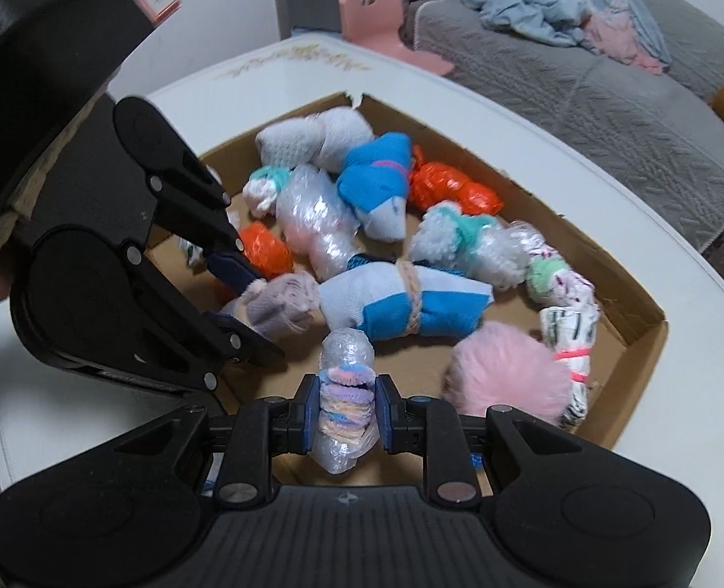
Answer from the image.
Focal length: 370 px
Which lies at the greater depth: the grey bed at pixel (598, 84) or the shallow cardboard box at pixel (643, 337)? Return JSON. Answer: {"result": "grey bed"}
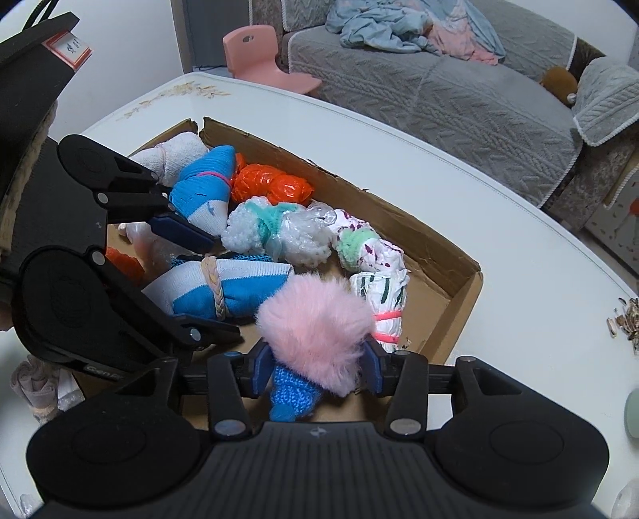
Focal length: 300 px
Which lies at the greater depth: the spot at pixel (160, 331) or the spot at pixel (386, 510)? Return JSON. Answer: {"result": "spot at pixel (160, 331)"}
